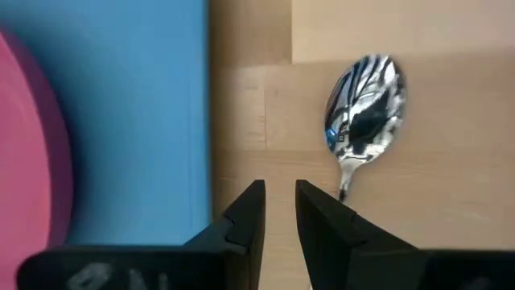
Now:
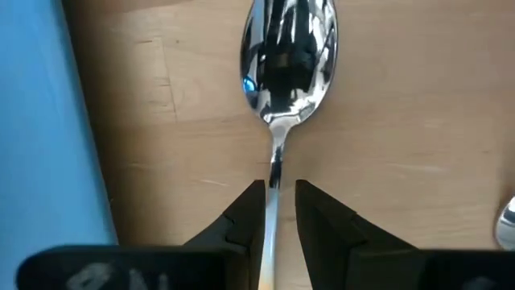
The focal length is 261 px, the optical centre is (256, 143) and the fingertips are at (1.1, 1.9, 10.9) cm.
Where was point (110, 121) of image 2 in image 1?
[216, 143]
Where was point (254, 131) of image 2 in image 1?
[328, 166]
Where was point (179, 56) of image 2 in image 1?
[276, 102]
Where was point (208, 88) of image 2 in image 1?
[294, 127]
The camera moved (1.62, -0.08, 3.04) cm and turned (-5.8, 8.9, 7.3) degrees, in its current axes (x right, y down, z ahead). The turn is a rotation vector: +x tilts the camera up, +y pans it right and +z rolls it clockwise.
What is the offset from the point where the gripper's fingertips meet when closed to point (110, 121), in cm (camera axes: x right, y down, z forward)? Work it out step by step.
Same point in image 1: (216, 143)
Lens distortion: small
Corrected for the turn = (216, 143) rotated by (5.8, -8.9, -7.3) degrees = (172, 124)
Shift in x = 172 − 110 = 62 px
Pixels from centre = 172 − 256 = -84 px
Depth = (focal length × move right − pixels from centre × move ahead) ÷ shift = (261 × 1.62 − (-84) × 3.04) ÷ 62 = (422.82 − (-255.36)) ÷ 62 = 678.18 ÷ 62 = 10.9 cm
Right of the camera = (x − centre x) × depth ÷ focal length = (110 − 256) × 10.9 ÷ 261 = -6.1 cm
Down from the camera = (y − centre y) × depth ÷ focal length = (121 − 143) × 10.9 ÷ 261 = -0.9 cm
Offset = (right, down, depth) − fingertips = (-6.1, -0.9, 10.9) − (1.1, 1.9, 10.9) = (-7.2, -2.8, 0.0) cm
Between the fingers? no
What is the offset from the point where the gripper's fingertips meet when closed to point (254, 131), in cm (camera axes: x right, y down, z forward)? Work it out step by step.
Same point in image 1: (328, 166)
Lens distortion: small
Corrected for the turn = (328, 166) rotated by (5.8, -8.9, -7.3) degrees = (286, 133)
Shift in x = 286 − 254 = 32 px
Pixels from centre = 286 − 256 = 30 px
Depth = (focal length × move right − pixels from centre × move ahead) ÷ shift = (261 × 1.62 − 30 × 3.04) ÷ 32 = (422.82 − 91.2) ÷ 32 = 331.62 ÷ 32 = 10.4 cm
Right of the camera = (x − centre x) × depth ÷ focal length = (254 − 256) × 10.4 ÷ 261 = -0.1 cm
Down from the camera = (y − centre y) × depth ÷ focal length = (131 − 143) × 10.4 ÷ 261 = -0.5 cm
Offset = (right, down, depth) − fingertips = (-0.1, -0.5, 10.4) − (1.1, 1.9, 10.9) = (-1.2, -2.4, -0.5) cm
Between the fingers? no
